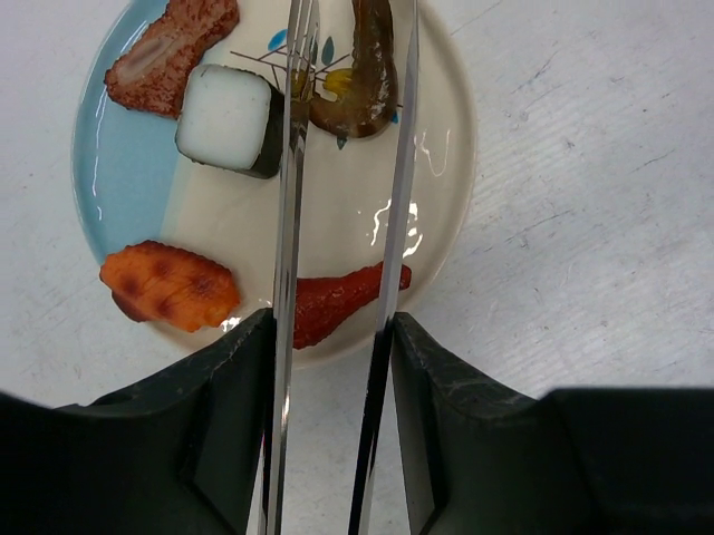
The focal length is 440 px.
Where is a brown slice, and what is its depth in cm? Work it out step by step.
Position in the image: (160, 283)
Endpoints: (160, 320), (180, 249)
Apparent size = sqrt((180 - 160)**2 + (320 - 249)**2) = 74 px
True size ~ 3.7 cm
Distance from the camera = focal length * true size / apparent size = 440 * 3.7 / 74 = 22.0 cm
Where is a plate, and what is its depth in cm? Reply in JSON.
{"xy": [140, 192], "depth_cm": 23.3}
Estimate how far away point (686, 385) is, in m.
0.185
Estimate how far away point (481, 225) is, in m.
0.201
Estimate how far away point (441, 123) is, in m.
0.195
